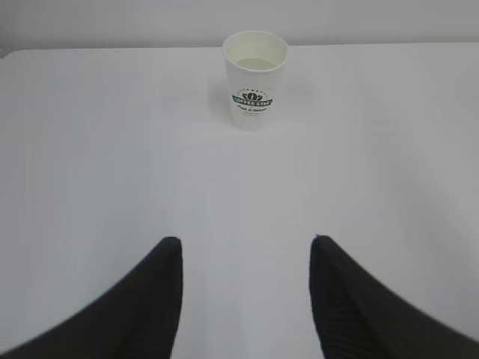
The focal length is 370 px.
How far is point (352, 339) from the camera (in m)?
0.082
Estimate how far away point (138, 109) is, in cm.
55.7
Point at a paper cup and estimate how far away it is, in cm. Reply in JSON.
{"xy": [255, 54], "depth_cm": 51.5}
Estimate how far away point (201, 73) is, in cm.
62.0
